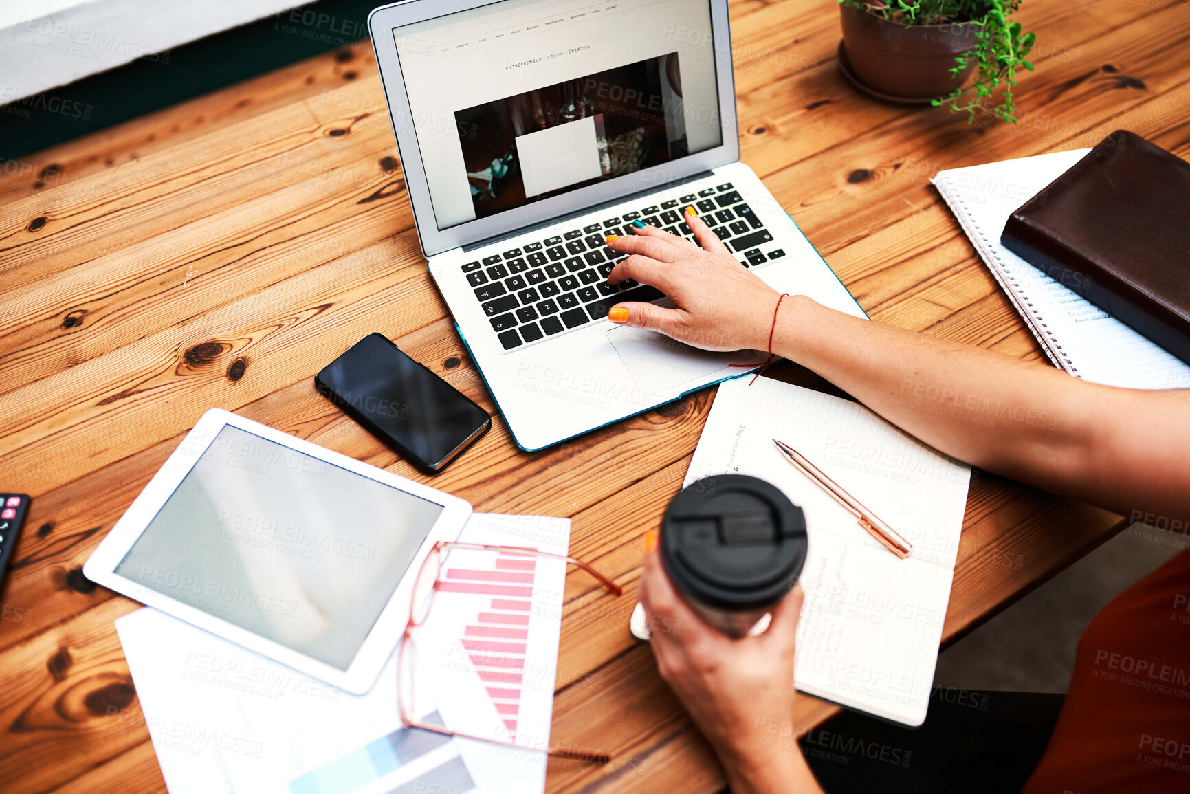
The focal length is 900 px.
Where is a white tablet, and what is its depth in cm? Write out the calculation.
Position in the image: (280, 549)
Opposite edges: (119, 520), (415, 574)
Apparent size = √((415 − 119)² + (574 − 520)²) = 301 px
Real size ≈ 23.2 cm
Distance = focal length × real size / apparent size = 900 × 23.2 / 301 = 69.4 cm
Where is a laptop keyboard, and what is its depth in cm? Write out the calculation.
Position in the image: (587, 263)
Opposite edges: (485, 306), (753, 213)
Apparent size = √((753 − 485)² + (306 − 213)²) = 284 px
Real size ≈ 26.2 cm
Distance = focal length × real size / apparent size = 900 × 26.2 / 284 = 83.0 cm
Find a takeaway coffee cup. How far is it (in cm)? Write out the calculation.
Position in the image: (732, 549)
Opposite edges: (729, 474), (738, 636)
Apparent size = √((738 − 729)² + (636 − 474)²) = 162 px
Real size ≈ 9.7 cm
Distance = focal length × real size / apparent size = 900 × 9.7 / 162 = 53.9 cm
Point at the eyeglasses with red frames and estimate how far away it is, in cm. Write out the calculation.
Position in the image: (423, 614)
Opposite edges: (434, 545), (511, 745)
Apparent size = √((511 − 434)² + (745 − 545)²) = 214 px
Real size ≈ 16.0 cm
Distance = focal length × real size / apparent size = 900 × 16.0 / 214 = 67.3 cm
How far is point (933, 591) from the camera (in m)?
0.68
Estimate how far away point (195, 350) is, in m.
0.82
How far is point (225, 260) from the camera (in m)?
0.89
